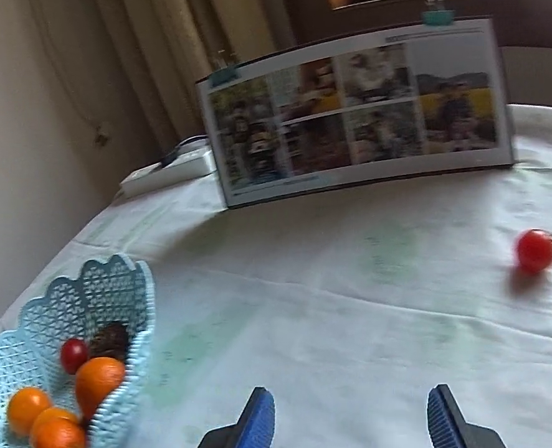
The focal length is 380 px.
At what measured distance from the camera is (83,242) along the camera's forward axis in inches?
21.33

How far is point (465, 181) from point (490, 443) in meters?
0.273

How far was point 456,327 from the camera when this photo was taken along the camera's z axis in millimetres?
183

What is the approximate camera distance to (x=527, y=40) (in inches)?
20.17

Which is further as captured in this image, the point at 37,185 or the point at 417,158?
the point at 37,185

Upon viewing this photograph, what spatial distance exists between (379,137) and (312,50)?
0.348 ft

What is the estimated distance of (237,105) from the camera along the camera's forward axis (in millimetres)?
377

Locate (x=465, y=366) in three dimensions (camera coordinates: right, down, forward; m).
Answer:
(0.092, 0.068, 0.161)

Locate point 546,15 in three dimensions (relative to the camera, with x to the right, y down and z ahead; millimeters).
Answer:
(422, -391, 465)

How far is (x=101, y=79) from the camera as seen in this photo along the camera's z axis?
0.852 m

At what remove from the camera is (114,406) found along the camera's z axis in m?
0.158

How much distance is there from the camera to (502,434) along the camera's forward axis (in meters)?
0.124

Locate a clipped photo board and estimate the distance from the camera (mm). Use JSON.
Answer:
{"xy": [355, 117], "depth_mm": 340}

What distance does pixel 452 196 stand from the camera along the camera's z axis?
288mm

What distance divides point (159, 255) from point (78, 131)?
63.8cm

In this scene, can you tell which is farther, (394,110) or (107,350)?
(394,110)

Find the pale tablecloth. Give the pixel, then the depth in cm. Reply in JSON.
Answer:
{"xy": [386, 335], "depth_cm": 19.8}

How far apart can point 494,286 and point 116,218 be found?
0.521 meters

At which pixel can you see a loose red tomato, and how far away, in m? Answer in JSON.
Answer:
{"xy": [536, 249], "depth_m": 0.185}
